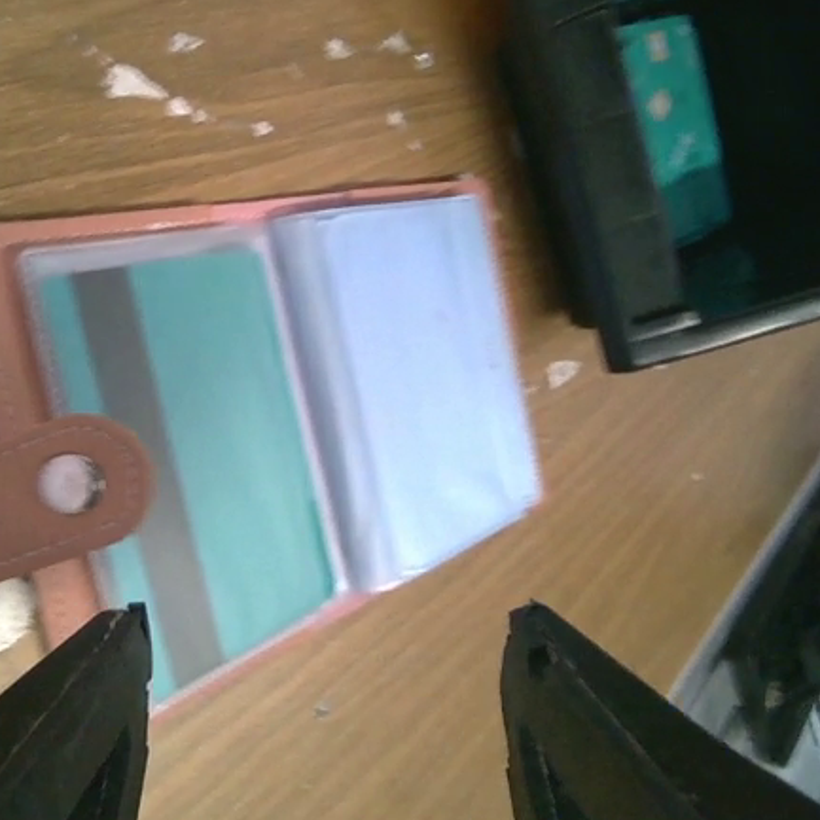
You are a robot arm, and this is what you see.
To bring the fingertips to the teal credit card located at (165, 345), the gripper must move 33 millimetres to the left, 12 millimetres up and 74 millimetres forward.
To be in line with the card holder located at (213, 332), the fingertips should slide 24 millimetres to the left.
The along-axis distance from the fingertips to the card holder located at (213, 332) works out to 82 millimetres.
